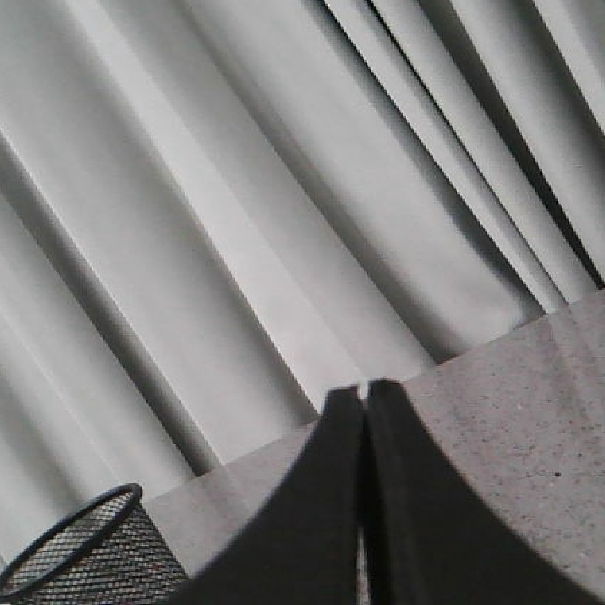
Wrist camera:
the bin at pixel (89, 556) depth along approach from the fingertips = 19 cm
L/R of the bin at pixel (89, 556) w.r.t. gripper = left
